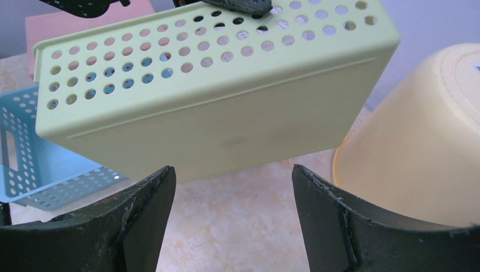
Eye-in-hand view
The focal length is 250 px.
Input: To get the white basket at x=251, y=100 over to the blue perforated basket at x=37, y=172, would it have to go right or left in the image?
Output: left
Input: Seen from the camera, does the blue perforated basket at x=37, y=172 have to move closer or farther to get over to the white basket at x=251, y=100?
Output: closer
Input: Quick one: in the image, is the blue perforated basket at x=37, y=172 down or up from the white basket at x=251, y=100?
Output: down
